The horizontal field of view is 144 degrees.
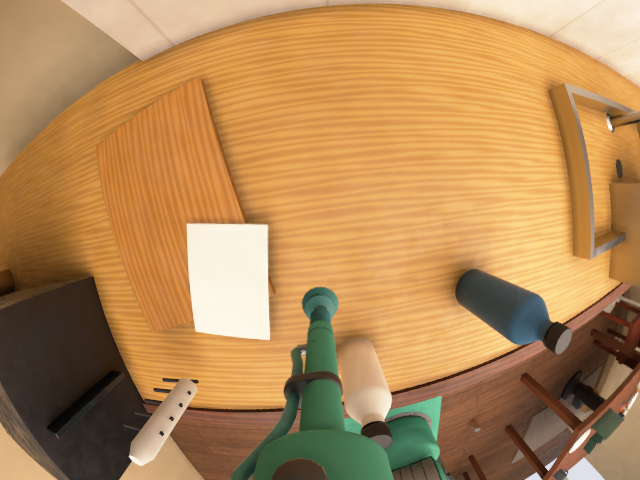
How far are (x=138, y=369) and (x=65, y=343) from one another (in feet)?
0.60

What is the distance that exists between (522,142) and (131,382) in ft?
3.19

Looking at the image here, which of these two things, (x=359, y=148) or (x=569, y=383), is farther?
(x=569, y=383)

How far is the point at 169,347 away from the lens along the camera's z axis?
0.40m

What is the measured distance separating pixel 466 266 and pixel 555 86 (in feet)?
1.66

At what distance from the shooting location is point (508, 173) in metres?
0.36

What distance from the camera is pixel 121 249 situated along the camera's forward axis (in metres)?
0.36

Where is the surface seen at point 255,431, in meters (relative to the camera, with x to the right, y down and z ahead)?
(-0.480, 1.426, 1.484)

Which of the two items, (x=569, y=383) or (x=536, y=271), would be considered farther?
(x=569, y=383)

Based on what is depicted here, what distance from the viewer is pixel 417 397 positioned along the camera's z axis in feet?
1.32

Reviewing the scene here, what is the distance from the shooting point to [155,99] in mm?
348

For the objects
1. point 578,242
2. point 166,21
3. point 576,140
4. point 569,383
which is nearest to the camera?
point 166,21

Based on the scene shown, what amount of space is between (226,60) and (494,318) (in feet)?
1.87

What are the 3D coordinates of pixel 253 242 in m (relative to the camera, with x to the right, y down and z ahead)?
(-0.094, 0.004, 0.354)

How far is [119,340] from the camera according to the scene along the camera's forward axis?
0.40m

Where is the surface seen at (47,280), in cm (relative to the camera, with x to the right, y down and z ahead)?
(-72.6, 10.8, 39.2)

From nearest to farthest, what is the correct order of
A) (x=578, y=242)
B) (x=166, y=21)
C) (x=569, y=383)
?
(x=166, y=21) → (x=578, y=242) → (x=569, y=383)

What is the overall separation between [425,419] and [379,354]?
12.59 inches

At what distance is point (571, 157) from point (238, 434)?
2346 millimetres

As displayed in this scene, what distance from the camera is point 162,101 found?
1.088ft

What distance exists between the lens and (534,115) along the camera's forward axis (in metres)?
0.34

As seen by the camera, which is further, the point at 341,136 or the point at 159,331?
the point at 159,331

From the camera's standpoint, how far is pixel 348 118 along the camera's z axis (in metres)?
0.35
